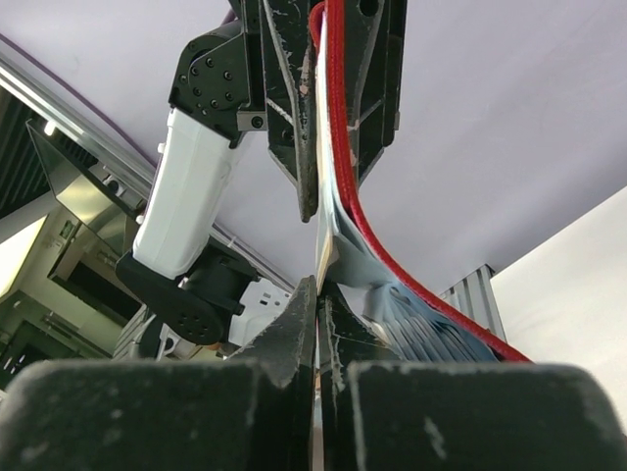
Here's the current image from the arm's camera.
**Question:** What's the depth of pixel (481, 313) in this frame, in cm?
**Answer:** approx. 64.3 centimetres

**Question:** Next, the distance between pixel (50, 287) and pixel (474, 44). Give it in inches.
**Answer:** approx. 212.7 inches

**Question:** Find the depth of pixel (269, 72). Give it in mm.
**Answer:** approx. 186 millimetres

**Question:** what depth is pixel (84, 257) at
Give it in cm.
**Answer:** approx. 498.7 centimetres

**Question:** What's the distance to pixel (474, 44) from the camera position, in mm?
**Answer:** approx. 557 millimetres

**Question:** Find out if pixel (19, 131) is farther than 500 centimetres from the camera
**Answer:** no

